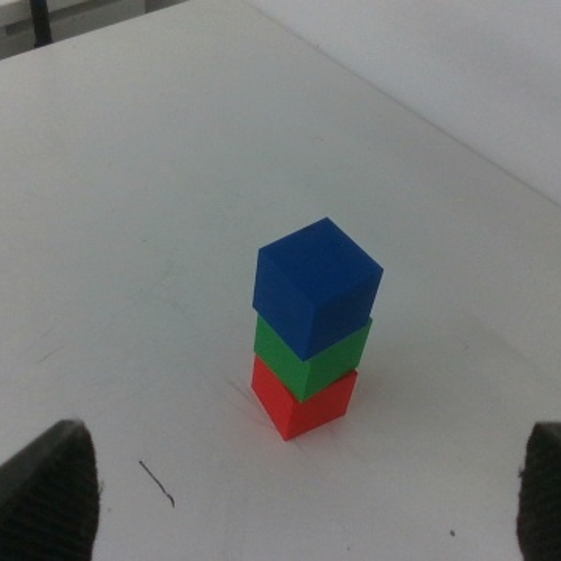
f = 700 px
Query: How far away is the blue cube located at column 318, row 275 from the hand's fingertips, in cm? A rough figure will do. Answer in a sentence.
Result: It measures 27 cm.
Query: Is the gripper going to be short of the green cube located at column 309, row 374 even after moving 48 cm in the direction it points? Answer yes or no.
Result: no
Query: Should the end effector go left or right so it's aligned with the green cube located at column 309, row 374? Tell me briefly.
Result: Hmm, right.
